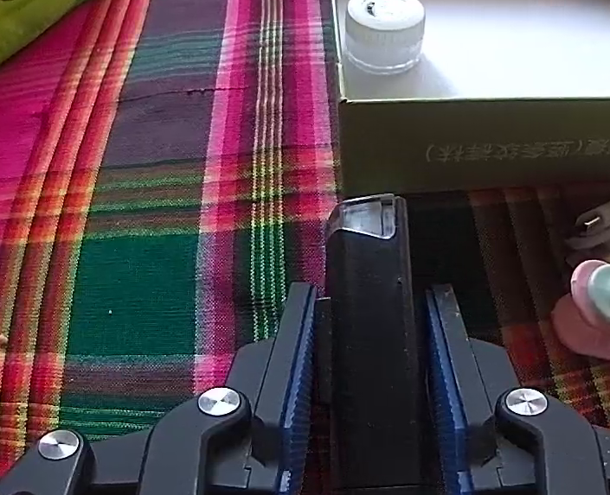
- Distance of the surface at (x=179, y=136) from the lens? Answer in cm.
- The depth is 16.9cm.
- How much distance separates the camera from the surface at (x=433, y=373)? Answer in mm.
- Close to 97mm.
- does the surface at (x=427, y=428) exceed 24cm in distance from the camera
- no
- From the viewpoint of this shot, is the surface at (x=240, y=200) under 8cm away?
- no
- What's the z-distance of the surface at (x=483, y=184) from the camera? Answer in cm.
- Its depth is about 14.1cm.
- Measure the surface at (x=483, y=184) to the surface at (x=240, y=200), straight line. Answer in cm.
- Roughly 6.9cm in a straight line.
